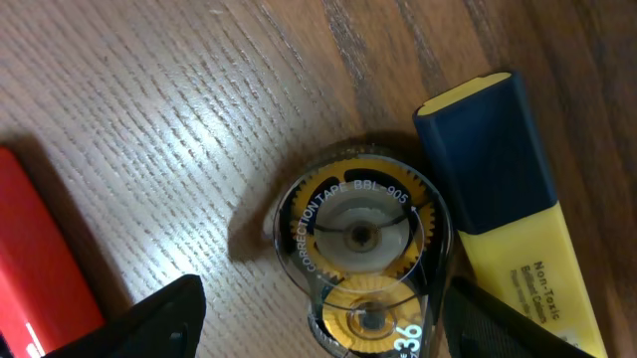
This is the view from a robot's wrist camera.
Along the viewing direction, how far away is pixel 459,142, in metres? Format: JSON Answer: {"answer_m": 0.073}
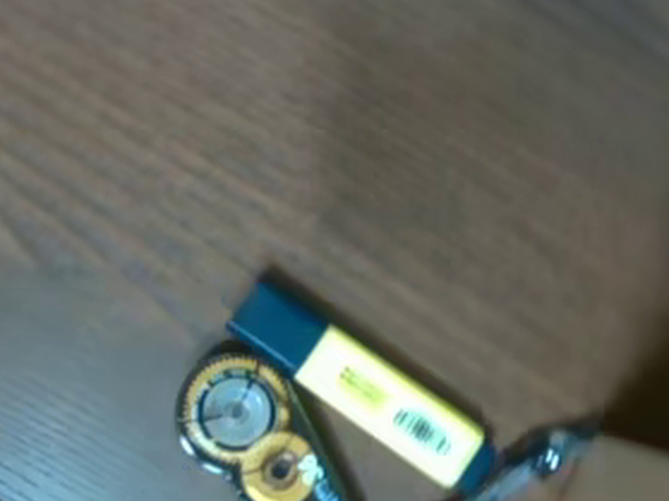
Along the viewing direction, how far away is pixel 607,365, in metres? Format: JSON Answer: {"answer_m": 0.326}
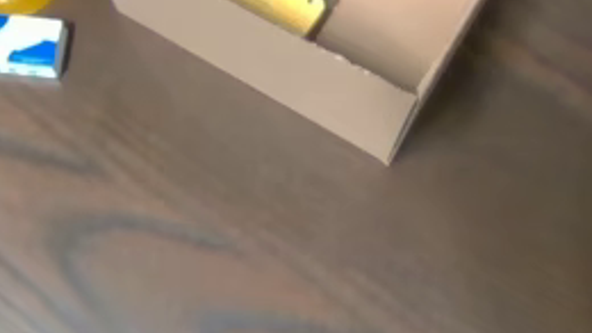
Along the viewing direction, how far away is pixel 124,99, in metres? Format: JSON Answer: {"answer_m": 0.444}
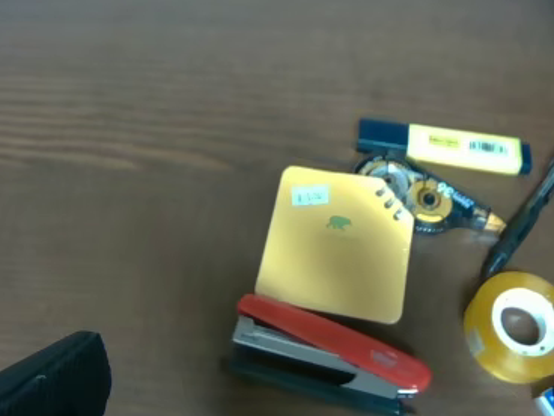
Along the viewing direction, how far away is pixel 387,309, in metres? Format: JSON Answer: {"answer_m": 0.254}
